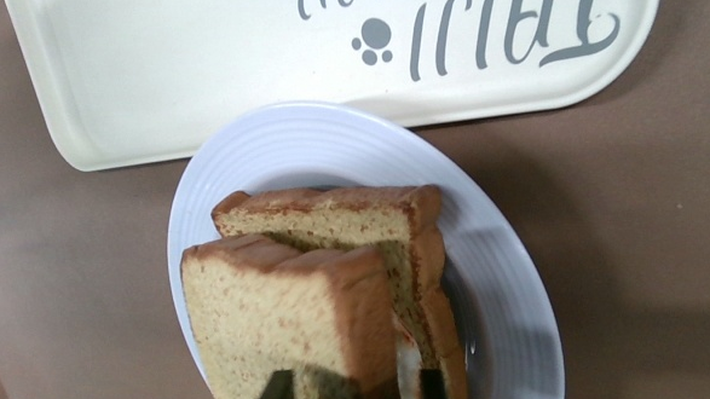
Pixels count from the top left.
Which way should you move, and how far in each direction, so you point directly at the toast slice located at (324, 213)? -> 0.014 meters left / 0.060 meters up
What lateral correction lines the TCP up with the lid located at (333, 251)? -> Lid not visible
At which pixel can you see a plate, and how far away, in metres? -> (506, 318), 0.175 meters
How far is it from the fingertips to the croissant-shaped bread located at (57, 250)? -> Not in the image
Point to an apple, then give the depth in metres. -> Apple not visible
